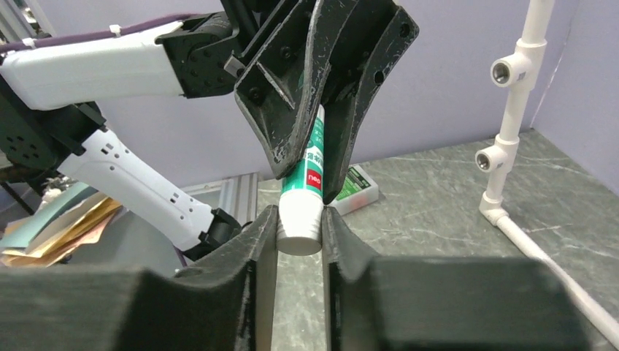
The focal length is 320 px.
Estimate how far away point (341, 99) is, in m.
0.174
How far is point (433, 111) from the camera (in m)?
0.748
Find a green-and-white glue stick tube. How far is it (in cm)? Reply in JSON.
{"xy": [299, 243], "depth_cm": 12.9}
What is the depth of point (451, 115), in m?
0.762
